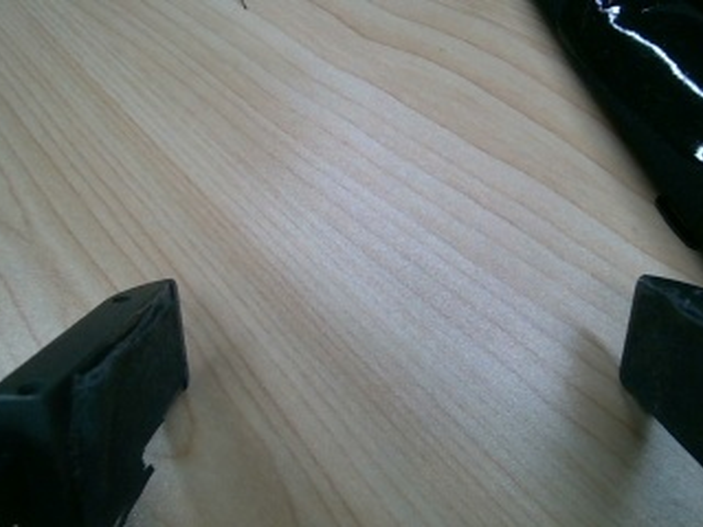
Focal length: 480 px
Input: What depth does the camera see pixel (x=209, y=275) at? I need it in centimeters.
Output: Somewhere near 10.9 cm.
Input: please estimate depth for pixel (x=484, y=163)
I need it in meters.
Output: 0.122 m.
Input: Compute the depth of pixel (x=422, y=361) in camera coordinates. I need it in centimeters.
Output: It's 9.9 cm away.
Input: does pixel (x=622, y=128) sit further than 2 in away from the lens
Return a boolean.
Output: True
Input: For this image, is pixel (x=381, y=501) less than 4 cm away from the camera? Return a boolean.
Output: False
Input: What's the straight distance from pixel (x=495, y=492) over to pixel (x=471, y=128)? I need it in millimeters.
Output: I'd say 89 mm.
